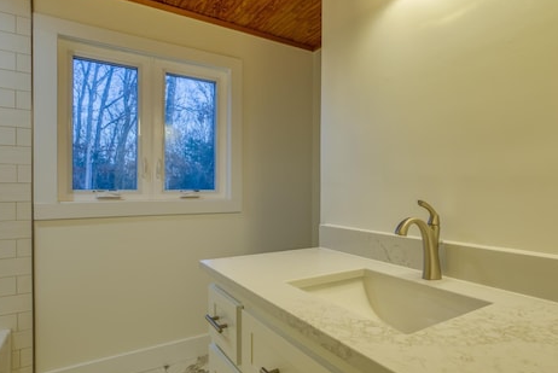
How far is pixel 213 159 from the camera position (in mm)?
2364

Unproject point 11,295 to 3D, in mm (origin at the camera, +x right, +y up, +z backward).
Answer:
(-1312, -540, -1792)

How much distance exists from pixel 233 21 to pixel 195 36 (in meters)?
0.28

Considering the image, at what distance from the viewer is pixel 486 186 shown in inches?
34.4

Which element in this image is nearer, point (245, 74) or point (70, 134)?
point (70, 134)

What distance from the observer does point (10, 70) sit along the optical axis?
70.2 inches

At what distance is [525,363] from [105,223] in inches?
80.2

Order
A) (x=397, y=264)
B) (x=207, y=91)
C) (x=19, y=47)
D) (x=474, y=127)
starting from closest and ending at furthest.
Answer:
(x=474, y=127), (x=397, y=264), (x=19, y=47), (x=207, y=91)

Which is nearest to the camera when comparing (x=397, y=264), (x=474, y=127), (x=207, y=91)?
(x=474, y=127)

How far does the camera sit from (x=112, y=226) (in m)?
2.01

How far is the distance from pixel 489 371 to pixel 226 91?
223 centimetres

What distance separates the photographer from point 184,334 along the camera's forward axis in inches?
86.5

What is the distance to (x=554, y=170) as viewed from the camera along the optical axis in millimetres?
729

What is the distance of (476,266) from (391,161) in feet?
1.49

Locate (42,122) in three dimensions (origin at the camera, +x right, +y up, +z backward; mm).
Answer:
(-1197, 329, -1844)

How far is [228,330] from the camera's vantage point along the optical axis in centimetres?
102

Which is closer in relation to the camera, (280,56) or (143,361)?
(143,361)

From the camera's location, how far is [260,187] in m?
2.44

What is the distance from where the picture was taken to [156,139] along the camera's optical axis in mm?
2161

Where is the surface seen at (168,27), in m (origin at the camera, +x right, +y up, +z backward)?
(-0.67, 0.99, -2.15)

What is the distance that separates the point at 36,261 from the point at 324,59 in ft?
5.83

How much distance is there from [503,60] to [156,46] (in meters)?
1.90

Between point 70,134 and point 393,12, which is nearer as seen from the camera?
point 393,12
